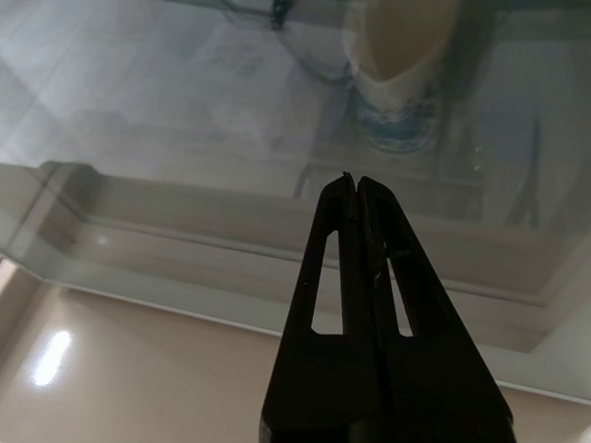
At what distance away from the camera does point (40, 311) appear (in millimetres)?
359

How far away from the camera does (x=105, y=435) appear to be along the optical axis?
30.4cm

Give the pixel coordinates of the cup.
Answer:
[401,65]

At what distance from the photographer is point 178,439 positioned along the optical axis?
0.972 ft

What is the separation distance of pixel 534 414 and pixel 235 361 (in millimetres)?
185

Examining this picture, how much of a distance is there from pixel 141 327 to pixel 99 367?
0.037m

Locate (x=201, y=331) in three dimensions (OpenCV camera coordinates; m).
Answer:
(-0.064, 0.076, 0.328)

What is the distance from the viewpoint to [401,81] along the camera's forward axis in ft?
0.851

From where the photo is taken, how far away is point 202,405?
11.97 inches

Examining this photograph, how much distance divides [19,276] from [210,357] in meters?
0.156

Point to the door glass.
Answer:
(142, 100)

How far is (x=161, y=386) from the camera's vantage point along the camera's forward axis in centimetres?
31.4

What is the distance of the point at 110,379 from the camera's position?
32.3cm

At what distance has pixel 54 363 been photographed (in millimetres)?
335

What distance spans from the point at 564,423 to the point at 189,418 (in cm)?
22.5

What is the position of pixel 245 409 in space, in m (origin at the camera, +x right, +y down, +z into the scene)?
(-0.031, 0.118, 0.299)
